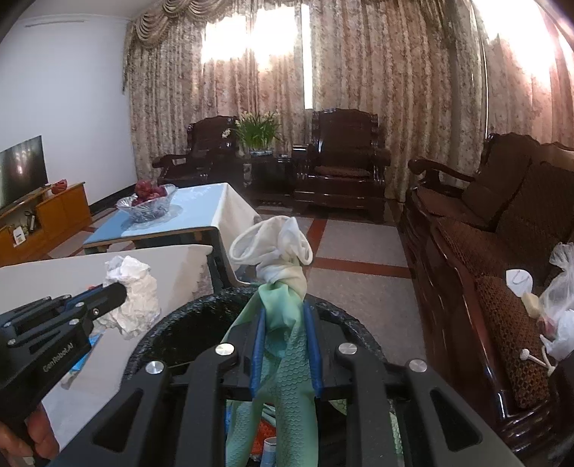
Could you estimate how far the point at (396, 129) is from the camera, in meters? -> It's about 2.17 m away.
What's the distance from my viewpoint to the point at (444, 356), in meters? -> The point at (444, 356) sits about 0.56 m away.
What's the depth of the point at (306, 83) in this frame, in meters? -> Maybe 2.25 m.
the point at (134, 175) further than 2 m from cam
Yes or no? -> Yes.
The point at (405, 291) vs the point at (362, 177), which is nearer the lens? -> the point at (405, 291)
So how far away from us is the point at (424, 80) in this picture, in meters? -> Somewhere near 1.82 m.
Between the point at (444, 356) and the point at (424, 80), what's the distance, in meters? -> I get 2.65 m.
